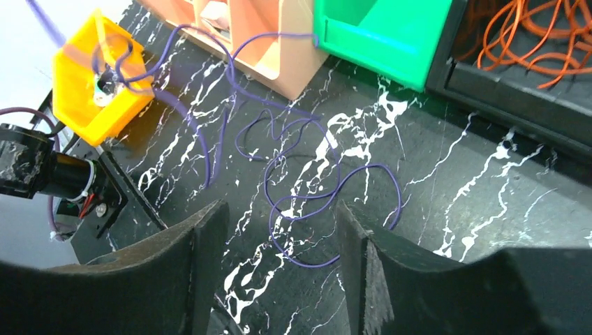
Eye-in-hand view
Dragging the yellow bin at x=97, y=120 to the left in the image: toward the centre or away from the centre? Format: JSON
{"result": "away from the centre"}
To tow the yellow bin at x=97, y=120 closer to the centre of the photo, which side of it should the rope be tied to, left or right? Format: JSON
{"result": "right"}
